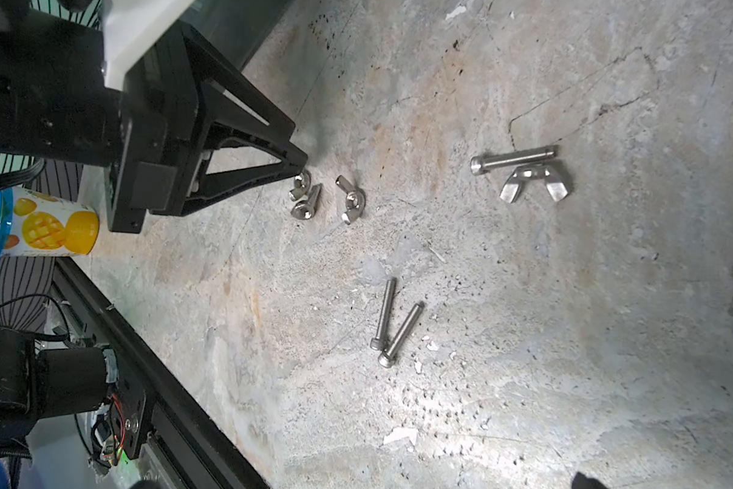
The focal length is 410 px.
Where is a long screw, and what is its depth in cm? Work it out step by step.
Position in the image: (388, 356)
Edge pixels: (382, 366), (419, 301)
Apparent size = √((419 − 382)² + (366 − 301)²) = 75 px
Physical size ≈ 3.7 cm
Distance = focal length × physical size ÷ apparent size = 410 × 3.7 ÷ 75 = 20.2 cm
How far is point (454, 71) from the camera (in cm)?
20.9
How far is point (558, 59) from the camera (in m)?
0.18
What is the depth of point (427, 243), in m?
0.21
